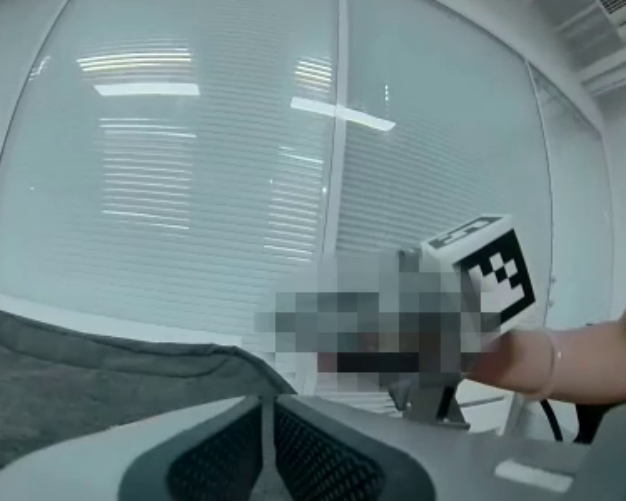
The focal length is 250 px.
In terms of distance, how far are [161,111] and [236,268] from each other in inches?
20.21

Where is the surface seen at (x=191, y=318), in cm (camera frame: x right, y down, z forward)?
(-32.2, 17.9, 60.2)

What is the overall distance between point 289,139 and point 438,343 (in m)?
0.68

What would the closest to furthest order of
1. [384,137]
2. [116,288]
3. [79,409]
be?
[79,409], [116,288], [384,137]

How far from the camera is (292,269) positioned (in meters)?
0.68

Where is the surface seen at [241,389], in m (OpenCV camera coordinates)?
(-0.076, 0.155, 0.246)

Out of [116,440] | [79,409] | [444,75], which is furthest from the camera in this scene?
[444,75]

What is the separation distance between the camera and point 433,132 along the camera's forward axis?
33.32 inches

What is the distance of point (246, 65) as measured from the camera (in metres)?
0.68

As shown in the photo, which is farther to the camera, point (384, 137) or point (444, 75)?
point (444, 75)

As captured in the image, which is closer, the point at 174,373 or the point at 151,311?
the point at 174,373

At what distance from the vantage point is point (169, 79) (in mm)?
614

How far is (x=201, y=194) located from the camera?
24.70 inches

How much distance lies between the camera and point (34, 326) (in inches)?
7.37

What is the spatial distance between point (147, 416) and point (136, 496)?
213mm

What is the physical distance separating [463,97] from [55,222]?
1.51 m

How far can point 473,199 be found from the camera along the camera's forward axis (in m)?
0.88

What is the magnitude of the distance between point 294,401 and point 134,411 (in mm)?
202

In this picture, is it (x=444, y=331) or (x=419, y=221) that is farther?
(x=419, y=221)

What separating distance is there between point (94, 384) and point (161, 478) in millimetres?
248

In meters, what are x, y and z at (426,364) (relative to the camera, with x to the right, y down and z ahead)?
(0.076, 0.073, 0.152)

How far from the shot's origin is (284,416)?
9.1 centimetres

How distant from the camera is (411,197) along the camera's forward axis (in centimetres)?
79.7
